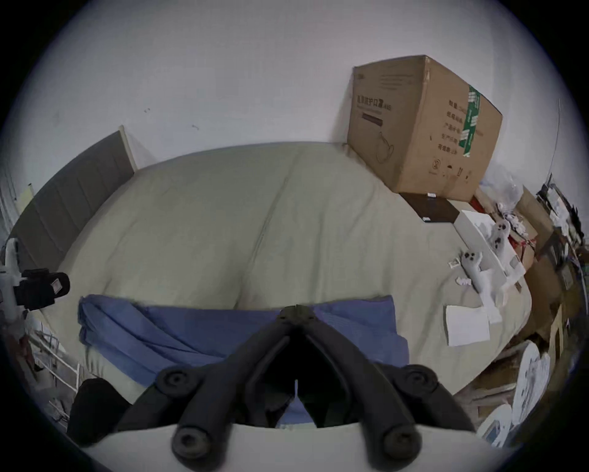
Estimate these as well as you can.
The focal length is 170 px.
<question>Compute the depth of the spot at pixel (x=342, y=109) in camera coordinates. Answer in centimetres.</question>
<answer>81.0 cm from the camera.</answer>
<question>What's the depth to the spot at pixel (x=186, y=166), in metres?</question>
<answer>Somewhere near 0.719 m.</answer>
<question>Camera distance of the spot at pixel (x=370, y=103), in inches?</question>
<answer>Maybe 23.1 in.</answer>
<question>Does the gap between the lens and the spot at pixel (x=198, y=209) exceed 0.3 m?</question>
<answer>Yep</answer>
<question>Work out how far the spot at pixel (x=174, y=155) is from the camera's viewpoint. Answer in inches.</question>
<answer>I'd estimate 35.9 in.</answer>
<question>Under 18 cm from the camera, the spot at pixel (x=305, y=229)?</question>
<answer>Nope</answer>
